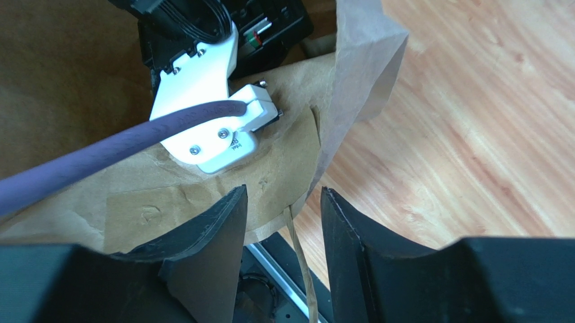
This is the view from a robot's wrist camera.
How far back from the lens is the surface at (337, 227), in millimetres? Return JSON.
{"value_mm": 98}
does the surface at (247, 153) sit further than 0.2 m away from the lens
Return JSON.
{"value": false}
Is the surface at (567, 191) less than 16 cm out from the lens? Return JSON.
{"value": false}
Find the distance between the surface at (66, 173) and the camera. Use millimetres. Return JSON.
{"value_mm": 69}
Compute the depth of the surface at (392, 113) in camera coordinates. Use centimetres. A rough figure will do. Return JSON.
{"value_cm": 37}
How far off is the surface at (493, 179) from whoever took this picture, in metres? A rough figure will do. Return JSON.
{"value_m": 0.36}
